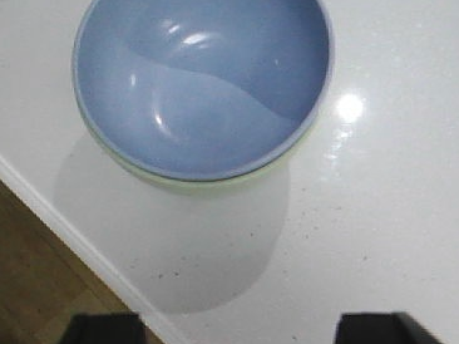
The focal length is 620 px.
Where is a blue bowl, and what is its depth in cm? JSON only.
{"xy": [201, 60], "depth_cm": 37.1}
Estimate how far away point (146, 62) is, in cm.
36.1
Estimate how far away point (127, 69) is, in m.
0.353
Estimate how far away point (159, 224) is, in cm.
35.3
